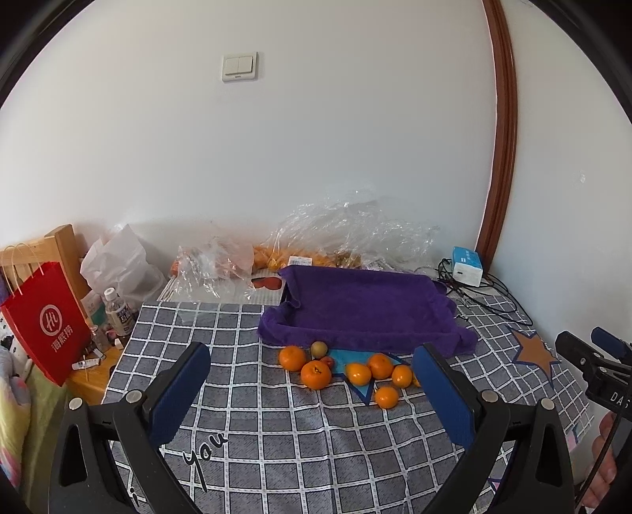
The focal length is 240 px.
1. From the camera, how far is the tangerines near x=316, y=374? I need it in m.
0.304 m, roughly.
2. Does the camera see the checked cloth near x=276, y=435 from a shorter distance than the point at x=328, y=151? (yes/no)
yes
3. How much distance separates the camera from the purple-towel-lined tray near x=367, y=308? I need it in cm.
47.5 cm.
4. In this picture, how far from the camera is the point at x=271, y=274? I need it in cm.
About 58.2 cm.
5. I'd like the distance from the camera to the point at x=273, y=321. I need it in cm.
I'd estimate 37.6 cm.
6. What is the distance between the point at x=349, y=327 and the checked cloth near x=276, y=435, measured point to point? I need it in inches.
About 9.1 in.
